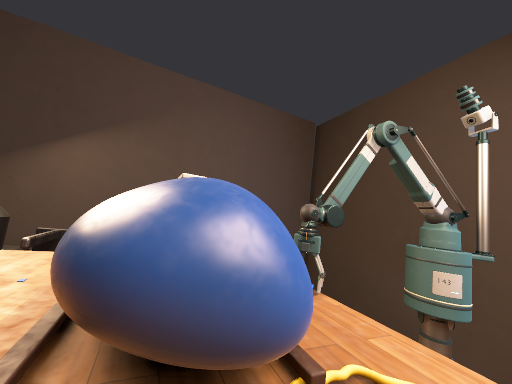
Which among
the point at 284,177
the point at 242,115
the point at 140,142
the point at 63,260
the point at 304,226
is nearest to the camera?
the point at 63,260

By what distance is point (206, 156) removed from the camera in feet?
9.54

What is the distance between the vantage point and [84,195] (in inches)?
91.79

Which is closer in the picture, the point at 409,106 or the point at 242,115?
the point at 409,106

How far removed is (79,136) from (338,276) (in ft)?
11.34

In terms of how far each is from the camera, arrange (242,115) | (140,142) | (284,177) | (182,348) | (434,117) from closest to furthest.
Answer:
(182,348), (434,117), (140,142), (242,115), (284,177)

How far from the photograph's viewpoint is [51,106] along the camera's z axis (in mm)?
2258

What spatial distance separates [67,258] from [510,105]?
2.72 m

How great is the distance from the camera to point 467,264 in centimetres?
112.7

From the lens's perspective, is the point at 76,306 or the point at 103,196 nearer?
the point at 76,306

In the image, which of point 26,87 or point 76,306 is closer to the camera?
point 76,306

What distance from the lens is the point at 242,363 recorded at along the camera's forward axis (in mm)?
267

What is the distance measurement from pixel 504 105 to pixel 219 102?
281.8 cm

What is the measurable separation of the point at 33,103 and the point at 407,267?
348.0cm

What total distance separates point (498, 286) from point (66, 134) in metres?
4.00

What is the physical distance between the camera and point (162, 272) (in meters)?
0.23

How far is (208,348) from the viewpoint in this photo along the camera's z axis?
0.24 m

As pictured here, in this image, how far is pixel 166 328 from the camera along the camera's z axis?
23.0 centimetres

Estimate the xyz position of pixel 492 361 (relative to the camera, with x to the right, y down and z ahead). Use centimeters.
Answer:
(168.7, 120.9, 158.0)

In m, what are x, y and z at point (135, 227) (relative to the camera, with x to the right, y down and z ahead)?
(-0.140, 0.041, 0.257)

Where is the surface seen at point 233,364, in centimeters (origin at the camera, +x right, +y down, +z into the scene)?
(-2.7, 20.7, 26.6)

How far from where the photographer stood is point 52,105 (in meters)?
2.26

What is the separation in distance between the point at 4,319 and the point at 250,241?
23.93 inches
